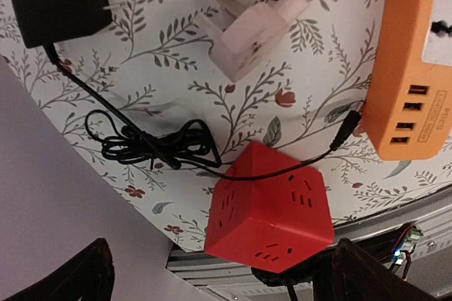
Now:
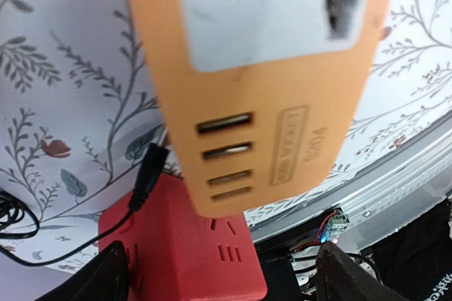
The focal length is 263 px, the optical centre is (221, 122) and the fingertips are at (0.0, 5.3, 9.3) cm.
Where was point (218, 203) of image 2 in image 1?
[391, 145]
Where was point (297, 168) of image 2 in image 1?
[431, 133]
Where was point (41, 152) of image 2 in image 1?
[272, 98]
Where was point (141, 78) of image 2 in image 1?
[361, 68]
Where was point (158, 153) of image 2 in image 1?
[356, 115]
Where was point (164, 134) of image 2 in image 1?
[359, 106]
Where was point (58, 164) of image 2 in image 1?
[276, 111]
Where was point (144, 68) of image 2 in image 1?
[366, 63]
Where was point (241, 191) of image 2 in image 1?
[404, 140]
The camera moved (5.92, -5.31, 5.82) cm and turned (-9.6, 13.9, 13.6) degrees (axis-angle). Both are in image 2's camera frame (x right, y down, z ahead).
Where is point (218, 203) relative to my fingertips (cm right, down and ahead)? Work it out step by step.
Same point in image 1: (391, 145)
Lens distortion: noticeable, but triangulation still works here
Corrected for the turn = (391, 145) rotated by (9.6, -13.9, -13.6) degrees = (309, 71)
Shift in y = 71 - 203 = -132 px
Pixels from centre = 71 - 122 = -51 px
Depth = (focal length * move down - pixels from centre * move ahead) / shift = (263 * (-5.31) - (-51) * 5.82) / (-132) = (-1396.53 - (-296.82)) / (-132) = -1099.71 / (-132) = 8.3 cm
Right of the camera = (x - centre x) * depth / focal length = (218 - 221) * 8.3 / 263 = -0.1 cm
Down from the camera = (y - centre y) * depth / focal length = (203 - 122) * 8.3 / 263 = 2.6 cm
From the fingertips = (right, down, depth) - fingertips = (-0.1, 2.6, 8.3) - (0.0, 5.3, 9.3) = (-0.1, -2.7, -1.0) cm
Is that point where the fingertips would close? no
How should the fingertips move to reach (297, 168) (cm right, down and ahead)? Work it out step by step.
Same point in image 1: (431, 133)
Lens distortion: too large to triangulate
Depth by eye ~ 7.7 cm
Right of the camera = (x - centre x) * depth / focal length = (297 - 221) * 7.7 / 263 = 2.2 cm
Down from the camera = (y - centre y) * depth / focal length = (168 - 122) * 7.7 / 263 = 1.3 cm
From the fingertips = (right, down, depth) - fingertips = (2.2, 1.3, 7.7) - (0.0, 5.3, 9.3) = (2.2, -4.0, -1.6) cm
Is that point where the fingertips would close? no
